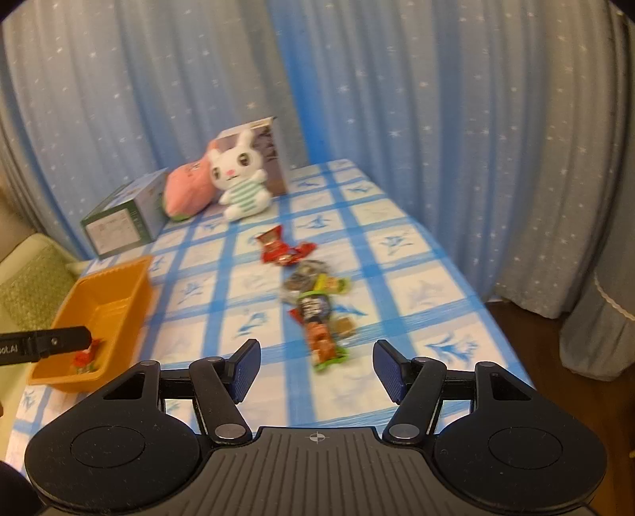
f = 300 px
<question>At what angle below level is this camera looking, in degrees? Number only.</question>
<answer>36</answer>
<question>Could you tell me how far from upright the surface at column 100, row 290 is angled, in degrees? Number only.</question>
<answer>15</answer>
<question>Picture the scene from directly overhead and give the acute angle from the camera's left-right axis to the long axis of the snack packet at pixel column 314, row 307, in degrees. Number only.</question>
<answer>77</answer>
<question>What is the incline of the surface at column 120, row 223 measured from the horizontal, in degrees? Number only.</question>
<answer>87</answer>
